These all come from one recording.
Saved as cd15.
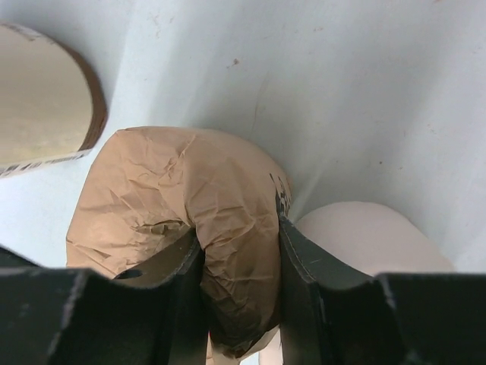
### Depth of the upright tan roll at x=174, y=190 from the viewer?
11.1 centimetres from the camera.

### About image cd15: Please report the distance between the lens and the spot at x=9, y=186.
29.0 centimetres from the camera.

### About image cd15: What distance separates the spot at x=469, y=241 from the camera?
The camera is 20.8 centimetres from the spot at x=469, y=241.

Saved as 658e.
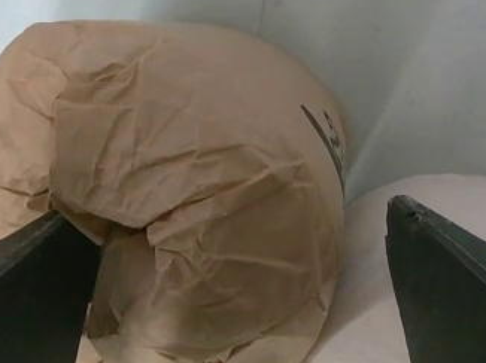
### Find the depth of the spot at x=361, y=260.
It's roughly 16.4 centimetres from the lens.

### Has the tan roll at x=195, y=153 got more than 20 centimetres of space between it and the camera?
No.

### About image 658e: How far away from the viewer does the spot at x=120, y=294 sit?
Its depth is about 12.2 centimetres.

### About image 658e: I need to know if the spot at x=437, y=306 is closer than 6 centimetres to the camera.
No.

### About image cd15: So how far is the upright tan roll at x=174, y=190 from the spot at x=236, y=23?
About 15.6 centimetres, straight-line.

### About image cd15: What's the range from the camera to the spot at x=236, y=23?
Around 21.2 centimetres.

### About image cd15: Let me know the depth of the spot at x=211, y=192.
It's about 10.9 centimetres away.

